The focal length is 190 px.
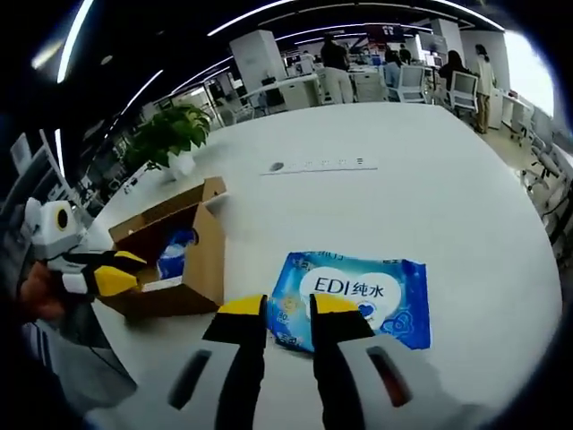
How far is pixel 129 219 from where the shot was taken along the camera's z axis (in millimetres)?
386

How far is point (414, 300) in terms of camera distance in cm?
14.1

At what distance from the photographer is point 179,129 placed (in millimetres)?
520

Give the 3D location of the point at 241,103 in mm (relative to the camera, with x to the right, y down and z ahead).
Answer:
(-1217, -2874, 4321)

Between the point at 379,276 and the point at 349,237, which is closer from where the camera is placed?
the point at 379,276

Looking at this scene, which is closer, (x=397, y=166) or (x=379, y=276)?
(x=379, y=276)

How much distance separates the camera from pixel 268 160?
524mm

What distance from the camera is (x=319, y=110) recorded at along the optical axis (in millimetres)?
773

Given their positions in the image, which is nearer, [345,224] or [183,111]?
[345,224]

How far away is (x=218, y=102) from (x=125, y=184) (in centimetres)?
455.8

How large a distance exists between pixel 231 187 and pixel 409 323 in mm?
467

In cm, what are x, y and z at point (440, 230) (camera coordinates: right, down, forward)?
(23.8, 2.9, 22.0)

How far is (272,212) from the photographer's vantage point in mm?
358

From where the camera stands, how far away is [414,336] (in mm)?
114

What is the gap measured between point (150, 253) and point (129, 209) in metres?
0.58

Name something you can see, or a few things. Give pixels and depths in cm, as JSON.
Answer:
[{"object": "thin white strip", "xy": [318, 166], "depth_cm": 43.0}, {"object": "wipes pack", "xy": [354, 296], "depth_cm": 16.9}, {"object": "potted plant", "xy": [175, 134], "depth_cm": 53.4}, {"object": "box", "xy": [204, 260], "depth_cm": 24.0}]

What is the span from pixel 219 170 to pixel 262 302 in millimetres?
558

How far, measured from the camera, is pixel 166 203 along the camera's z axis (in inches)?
17.25
